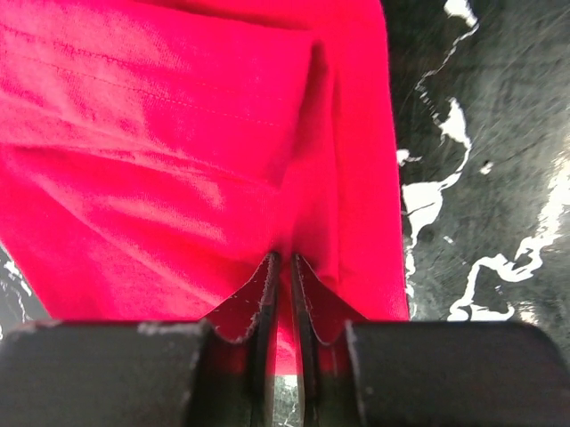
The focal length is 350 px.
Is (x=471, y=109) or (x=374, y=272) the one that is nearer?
(x=471, y=109)

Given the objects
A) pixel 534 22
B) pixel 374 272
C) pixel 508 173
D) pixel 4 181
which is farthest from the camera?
pixel 4 181

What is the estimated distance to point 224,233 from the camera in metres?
0.148

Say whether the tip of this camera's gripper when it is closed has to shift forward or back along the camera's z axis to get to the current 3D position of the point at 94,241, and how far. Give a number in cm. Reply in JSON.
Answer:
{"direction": "forward", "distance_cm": 2.4}

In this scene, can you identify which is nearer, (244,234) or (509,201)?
(509,201)

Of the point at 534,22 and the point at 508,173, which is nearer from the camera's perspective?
the point at 534,22

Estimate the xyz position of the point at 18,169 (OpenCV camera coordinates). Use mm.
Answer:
(-126, -22, 161)

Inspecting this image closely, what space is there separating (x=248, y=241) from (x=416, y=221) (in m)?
0.067

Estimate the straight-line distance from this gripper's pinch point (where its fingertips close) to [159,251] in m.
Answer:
0.058

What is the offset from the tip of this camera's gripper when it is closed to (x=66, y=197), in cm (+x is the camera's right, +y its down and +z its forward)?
(-10.1, -2.8, 1.0)

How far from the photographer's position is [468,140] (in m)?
0.112

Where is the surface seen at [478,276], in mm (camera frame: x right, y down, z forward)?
(74, 23, 135)

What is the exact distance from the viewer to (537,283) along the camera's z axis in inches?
5.13

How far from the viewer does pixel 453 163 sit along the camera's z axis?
11.7cm

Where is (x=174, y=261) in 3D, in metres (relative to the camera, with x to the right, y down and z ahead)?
(-0.052, 0.020, 0.158)

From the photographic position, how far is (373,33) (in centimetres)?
10.4

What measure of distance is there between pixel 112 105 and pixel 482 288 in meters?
0.161

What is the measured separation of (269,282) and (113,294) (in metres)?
0.114

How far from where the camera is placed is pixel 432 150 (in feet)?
0.383

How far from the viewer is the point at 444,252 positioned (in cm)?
13.4

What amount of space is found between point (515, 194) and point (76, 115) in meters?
0.166

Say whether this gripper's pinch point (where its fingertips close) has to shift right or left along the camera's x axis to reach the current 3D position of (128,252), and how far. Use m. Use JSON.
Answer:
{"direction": "left", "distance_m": 0.074}

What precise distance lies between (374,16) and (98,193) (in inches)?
5.16

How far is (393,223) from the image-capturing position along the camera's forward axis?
0.431 ft

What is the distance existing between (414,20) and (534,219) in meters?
0.078

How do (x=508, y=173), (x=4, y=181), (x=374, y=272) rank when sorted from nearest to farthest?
(x=508, y=173) → (x=374, y=272) → (x=4, y=181)

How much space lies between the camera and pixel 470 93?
0.106 metres
